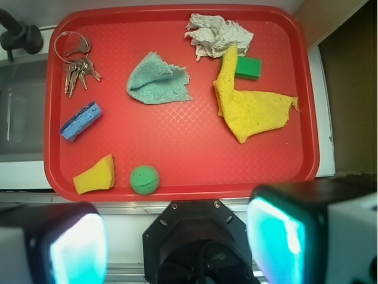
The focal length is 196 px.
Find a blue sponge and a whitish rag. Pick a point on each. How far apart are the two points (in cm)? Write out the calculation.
Blue sponge: pixel (80, 120), depth ≈ 27.5 cm
Whitish rag: pixel (216, 35), depth ≈ 28.4 cm
Offset across the image ≈ 23.6 cm
Depth offset = 28.4 - 27.5 = 0.9 cm
Total distance = √(offset across the image² + depth offset²) = √(23.6² + 0.9²) = 23.6 cm
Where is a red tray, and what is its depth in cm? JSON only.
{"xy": [177, 159], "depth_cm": 29.0}
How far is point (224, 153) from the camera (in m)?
0.292
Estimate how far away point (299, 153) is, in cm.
29.4
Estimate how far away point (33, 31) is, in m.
0.286
